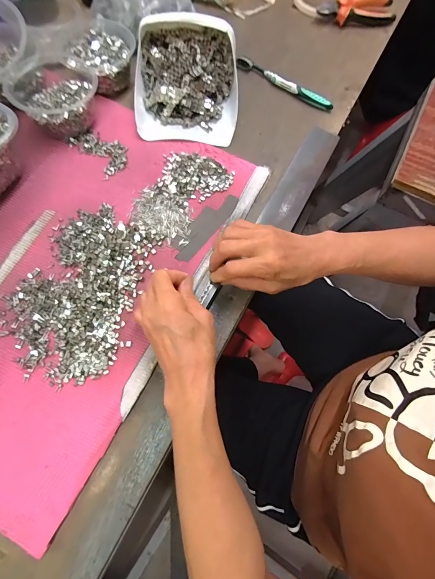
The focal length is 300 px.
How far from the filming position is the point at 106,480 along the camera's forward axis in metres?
0.32

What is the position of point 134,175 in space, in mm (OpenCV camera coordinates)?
(-121, -167, 440)

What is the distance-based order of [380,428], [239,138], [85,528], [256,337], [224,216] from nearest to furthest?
[380,428] < [85,528] < [224,216] < [239,138] < [256,337]

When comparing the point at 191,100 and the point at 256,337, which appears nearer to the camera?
the point at 191,100

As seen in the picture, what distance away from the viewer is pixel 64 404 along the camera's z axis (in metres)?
0.34

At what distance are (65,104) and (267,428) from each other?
0.60 metres

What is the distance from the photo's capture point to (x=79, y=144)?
1.469 ft

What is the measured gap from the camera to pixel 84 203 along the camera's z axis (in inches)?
16.57

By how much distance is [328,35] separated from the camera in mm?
565

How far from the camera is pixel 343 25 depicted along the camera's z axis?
1.887 ft

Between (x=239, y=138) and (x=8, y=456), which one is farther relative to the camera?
(x=239, y=138)

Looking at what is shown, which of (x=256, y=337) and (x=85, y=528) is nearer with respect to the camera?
(x=85, y=528)

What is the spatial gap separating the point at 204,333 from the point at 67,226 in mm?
250

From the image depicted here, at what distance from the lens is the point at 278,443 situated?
52.5cm

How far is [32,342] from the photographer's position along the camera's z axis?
35.5 cm

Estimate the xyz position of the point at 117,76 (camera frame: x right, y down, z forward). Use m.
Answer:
(-0.155, -0.331, 0.469)

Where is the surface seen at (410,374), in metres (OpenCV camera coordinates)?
(0.190, 0.084, 0.297)

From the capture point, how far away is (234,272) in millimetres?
326

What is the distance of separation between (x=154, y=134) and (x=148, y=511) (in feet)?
3.83

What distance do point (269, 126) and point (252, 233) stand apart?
26.2 centimetres

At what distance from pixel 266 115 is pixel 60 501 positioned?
591 millimetres

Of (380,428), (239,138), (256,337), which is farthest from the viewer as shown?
(256,337)

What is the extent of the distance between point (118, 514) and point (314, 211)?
1.08 m
